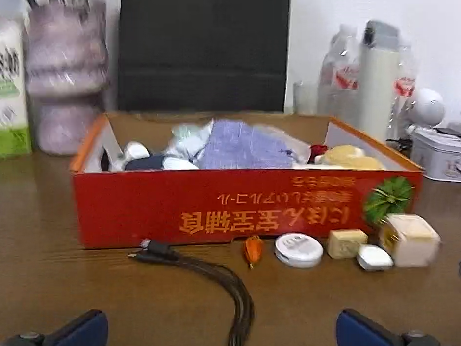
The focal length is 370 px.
Is the round white tin at [298, 248] narrower than a width of 2 centimetres?
Answer: nope
in the frame, does the red cardboard box at [246, 208] sit left or right of the beige block at [345, 241]?
Answer: left
In camera terms, the target is the white earbud case at [373, 258]: what left/right, up/down and forward/back move should the red cardboard box at [246, 208] make to get there?
Answer: 10.6 centimetres right, then 4.2 centimetres down, then 1.6 centimetres back
Moving the cream cube charger horizontally to reach the red cardboard box at [246, 208]: right or left?
Answer: left
For the cream cube charger, the stationary target, which direction must the round white tin at [298, 248] be moved horizontally in the image?
Answer: right
